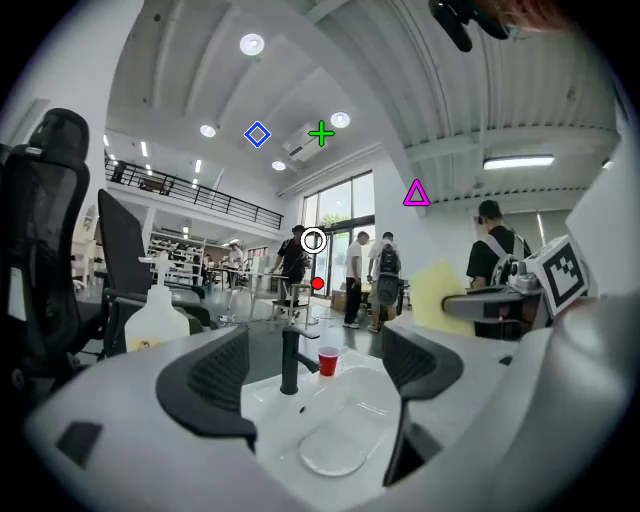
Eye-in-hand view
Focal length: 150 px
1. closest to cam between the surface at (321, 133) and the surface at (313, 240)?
the surface at (321, 133)
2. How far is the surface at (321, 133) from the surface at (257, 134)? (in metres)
2.36 m
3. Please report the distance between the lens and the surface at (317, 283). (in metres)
5.54 m
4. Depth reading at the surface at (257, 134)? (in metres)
4.41 m
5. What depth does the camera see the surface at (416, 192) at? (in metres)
2.34 m
